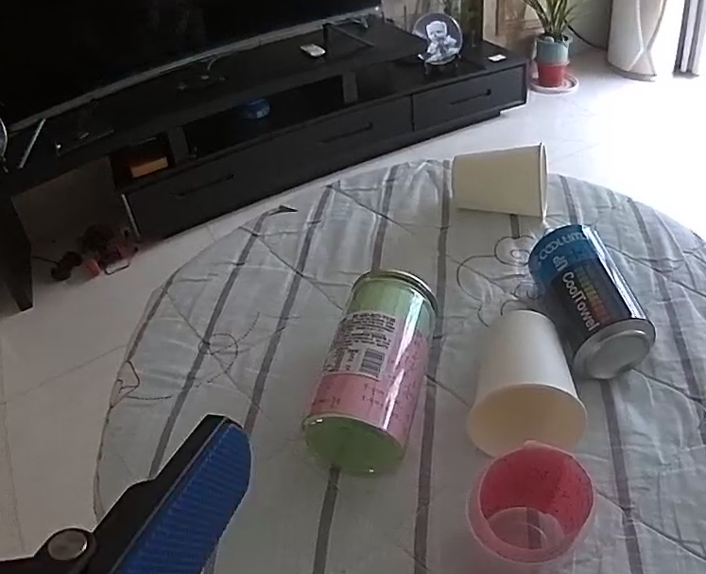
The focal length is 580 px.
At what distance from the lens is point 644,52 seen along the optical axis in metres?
2.369

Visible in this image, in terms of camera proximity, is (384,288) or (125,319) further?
(125,319)

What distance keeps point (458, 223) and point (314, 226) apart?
0.143 m

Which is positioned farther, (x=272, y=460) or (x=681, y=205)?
(x=681, y=205)

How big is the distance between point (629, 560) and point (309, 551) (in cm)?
19.3

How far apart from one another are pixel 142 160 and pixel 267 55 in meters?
0.557

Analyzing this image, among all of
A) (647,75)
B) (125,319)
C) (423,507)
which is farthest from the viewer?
(647,75)

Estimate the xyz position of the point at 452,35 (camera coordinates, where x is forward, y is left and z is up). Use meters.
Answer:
(1.984, -0.337, 0.925)

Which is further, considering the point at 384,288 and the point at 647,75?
the point at 647,75

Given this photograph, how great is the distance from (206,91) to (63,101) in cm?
47.2

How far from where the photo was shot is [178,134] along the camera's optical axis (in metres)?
1.678

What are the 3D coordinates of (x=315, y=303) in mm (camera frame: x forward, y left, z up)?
(496, 32, -14)

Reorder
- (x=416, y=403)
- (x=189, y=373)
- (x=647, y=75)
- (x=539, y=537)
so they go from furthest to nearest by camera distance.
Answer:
(x=647, y=75), (x=189, y=373), (x=416, y=403), (x=539, y=537)

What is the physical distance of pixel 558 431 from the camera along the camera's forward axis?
0.340 metres

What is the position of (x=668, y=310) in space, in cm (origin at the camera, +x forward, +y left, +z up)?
(43.1, -25.9, -2.2)

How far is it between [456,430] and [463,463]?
0.088 ft

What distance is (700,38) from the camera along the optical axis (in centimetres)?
233.1

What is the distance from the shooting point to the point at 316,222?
58.3 centimetres

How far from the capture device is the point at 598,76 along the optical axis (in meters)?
2.461

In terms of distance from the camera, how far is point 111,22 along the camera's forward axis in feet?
5.054

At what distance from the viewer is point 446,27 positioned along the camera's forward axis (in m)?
1.968

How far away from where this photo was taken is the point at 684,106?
2.193 meters

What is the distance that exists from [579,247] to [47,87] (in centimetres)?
170.1
